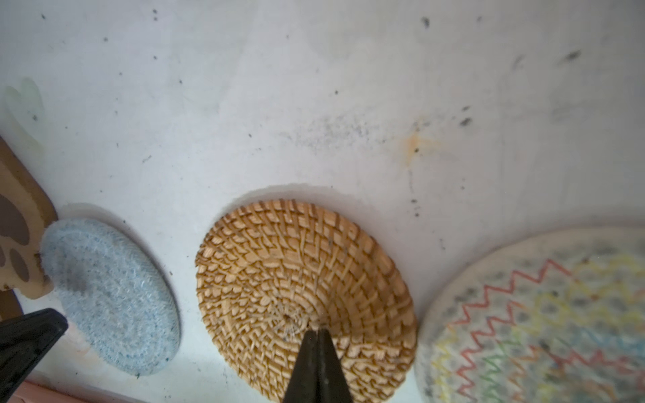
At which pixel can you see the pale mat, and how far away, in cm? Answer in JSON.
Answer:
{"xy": [544, 321], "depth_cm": 7.4}

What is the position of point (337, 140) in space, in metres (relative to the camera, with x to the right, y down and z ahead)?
(0.008, -0.025, 0.083)

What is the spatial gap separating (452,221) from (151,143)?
0.443 ft

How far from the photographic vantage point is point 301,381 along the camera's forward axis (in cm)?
6.6

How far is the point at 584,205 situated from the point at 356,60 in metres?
0.081

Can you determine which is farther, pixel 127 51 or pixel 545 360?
pixel 127 51

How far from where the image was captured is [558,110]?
6.4 centimetres

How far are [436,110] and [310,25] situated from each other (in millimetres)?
50

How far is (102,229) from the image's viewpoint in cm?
12.7

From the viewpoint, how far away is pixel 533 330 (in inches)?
2.97

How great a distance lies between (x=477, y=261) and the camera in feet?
0.259

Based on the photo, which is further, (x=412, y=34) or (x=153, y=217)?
(x=153, y=217)

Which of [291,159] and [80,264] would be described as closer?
[291,159]

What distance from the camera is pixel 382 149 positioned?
80mm

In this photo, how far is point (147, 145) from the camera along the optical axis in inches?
4.31

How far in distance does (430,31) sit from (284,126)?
0.054 meters

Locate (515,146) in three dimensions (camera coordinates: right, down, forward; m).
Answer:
(0.061, -0.019, 0.069)

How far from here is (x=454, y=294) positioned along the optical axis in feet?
0.264
